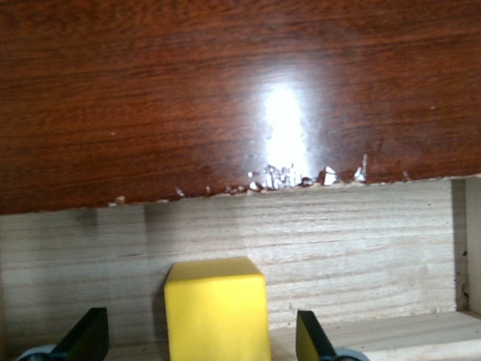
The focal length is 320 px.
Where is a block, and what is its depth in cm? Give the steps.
Location: (216, 299)
Endpoints: (167, 322), (267, 314)
Apparent span = sqrt((267 - 167)**2 + (322 - 314)**2) = 100 px
Actual span ~ 4.8 cm
Distance = focal length * actual span / apparent span = 320 * 4.8 / 100 = 15.4 cm
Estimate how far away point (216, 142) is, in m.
0.117
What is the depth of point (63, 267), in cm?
19.6
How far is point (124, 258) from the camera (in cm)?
19.9
